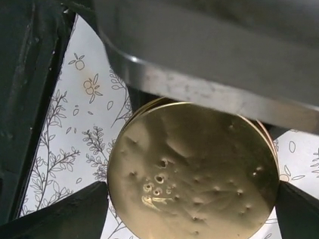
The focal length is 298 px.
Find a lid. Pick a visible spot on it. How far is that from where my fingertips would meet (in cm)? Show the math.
Where the fingertips would meet: at (191, 188), depth: about 14.9 cm
Lid: at (193, 177), depth: about 13.8 cm
Ahead = object depth - fingertip depth = 13.8 - 14.9 = -1.1 cm
Right of the fingertips: about 0.1 cm
Down from the fingertips: about -0.7 cm
Distance = sqrt(ahead^2 + right^2 + down^2) = sqrt((-1.1)^2 + 0.1^2 + (-0.7)^2) = 1.3 cm
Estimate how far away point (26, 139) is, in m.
0.206
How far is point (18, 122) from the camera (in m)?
0.202
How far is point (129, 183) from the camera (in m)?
0.139
